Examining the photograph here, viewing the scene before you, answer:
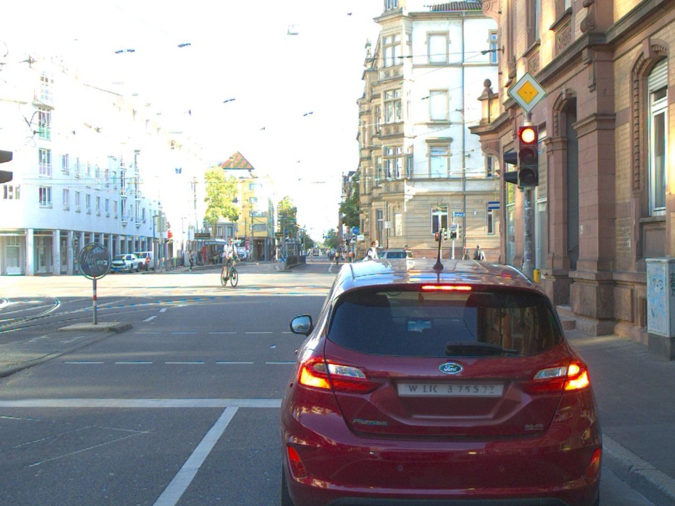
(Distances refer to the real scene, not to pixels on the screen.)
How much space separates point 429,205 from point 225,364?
5142 centimetres

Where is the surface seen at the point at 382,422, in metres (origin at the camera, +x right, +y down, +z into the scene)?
(0.22, 0.77, 4.15)

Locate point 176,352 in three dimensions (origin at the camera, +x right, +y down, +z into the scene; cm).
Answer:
(-247, 146, 1364)

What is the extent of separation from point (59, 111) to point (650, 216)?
64129mm

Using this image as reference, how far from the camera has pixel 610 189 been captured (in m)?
14.3

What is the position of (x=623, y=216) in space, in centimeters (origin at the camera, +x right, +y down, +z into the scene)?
(469, -57, 1403)

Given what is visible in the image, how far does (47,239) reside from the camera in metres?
76.6

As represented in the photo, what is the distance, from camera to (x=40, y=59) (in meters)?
67.6

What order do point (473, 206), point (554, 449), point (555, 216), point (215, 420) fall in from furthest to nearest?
1. point (473, 206)
2. point (555, 216)
3. point (215, 420)
4. point (554, 449)

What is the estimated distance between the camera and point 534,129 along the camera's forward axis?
62.3ft

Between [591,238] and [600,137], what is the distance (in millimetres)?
1697

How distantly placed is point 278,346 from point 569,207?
6.64m

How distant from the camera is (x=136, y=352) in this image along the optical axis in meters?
13.5

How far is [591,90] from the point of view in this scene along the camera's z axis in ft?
48.1

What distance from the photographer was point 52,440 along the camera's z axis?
23.5ft

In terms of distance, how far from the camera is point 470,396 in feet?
13.7

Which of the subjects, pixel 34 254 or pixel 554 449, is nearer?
pixel 554 449

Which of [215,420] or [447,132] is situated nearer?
[215,420]

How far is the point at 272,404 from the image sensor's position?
8.90m

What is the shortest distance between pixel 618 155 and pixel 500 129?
32.3 ft

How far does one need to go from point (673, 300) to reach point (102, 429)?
7271 mm

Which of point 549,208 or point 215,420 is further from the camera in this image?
point 549,208

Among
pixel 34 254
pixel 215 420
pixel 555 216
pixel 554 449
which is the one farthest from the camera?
pixel 34 254
